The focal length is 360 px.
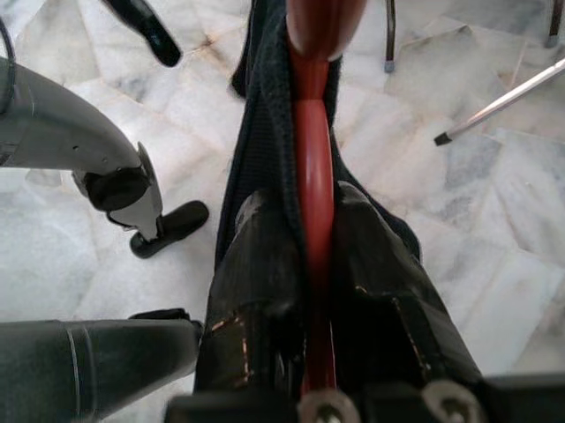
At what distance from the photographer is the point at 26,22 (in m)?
1.052

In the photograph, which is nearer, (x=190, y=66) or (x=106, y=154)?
(x=106, y=154)

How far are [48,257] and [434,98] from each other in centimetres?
104.2

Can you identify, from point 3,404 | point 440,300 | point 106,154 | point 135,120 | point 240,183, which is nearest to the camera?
point 440,300

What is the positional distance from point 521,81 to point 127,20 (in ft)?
3.484

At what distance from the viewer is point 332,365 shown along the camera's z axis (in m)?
0.076

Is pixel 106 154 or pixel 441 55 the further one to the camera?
pixel 441 55

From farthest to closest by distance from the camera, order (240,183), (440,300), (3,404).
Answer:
(3,404) > (240,183) > (440,300)

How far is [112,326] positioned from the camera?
298 mm

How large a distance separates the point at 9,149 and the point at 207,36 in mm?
838

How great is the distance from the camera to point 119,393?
0.907 feet

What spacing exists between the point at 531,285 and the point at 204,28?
42.50 inches

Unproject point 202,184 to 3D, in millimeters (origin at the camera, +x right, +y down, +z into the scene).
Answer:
(-201, -53, 880)

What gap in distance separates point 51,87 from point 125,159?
125mm

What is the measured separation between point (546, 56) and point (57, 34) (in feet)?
4.544

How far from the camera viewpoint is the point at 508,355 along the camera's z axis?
757mm

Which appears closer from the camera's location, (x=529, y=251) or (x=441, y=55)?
(x=529, y=251)

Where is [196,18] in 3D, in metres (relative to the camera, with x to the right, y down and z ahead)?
(-0.258, -0.555, 1.044)

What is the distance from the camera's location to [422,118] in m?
0.925

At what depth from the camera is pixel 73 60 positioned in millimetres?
1004

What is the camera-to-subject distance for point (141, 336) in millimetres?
324

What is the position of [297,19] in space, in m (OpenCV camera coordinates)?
(0.002, -0.033, 0.064)

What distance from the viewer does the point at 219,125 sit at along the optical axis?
3.049 ft
